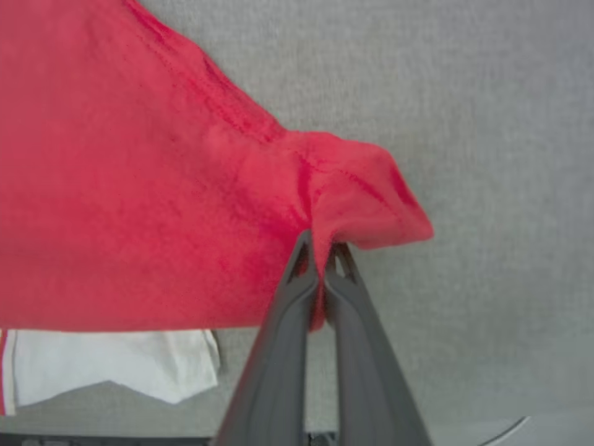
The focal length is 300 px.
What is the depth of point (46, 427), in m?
0.161
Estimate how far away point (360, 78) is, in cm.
15.2
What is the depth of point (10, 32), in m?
0.154
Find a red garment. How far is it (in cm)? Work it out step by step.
Pixel: (127, 192)
Opposite edges: (177, 33), (177, 328)
Span in the image = 328 − 33 = 295 px
Physical span ≈ 15.2 cm
Distance from the camera = focal length × physical span ÷ span in the image = 300 × 15.2 ÷ 295 = 15.5 cm
